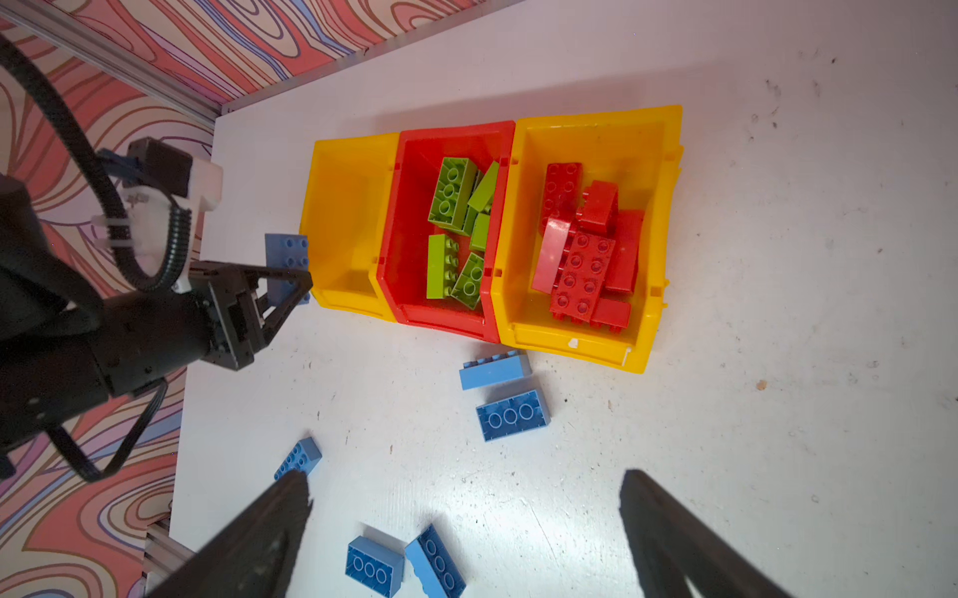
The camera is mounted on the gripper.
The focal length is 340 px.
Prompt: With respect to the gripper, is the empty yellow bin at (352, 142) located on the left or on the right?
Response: left

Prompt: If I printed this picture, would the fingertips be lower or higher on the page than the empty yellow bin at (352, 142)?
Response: lower

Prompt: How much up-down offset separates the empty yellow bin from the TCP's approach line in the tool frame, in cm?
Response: 6.4 cm up

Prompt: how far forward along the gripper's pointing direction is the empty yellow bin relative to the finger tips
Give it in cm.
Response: 33.5 cm

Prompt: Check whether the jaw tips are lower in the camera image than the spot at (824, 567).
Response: no

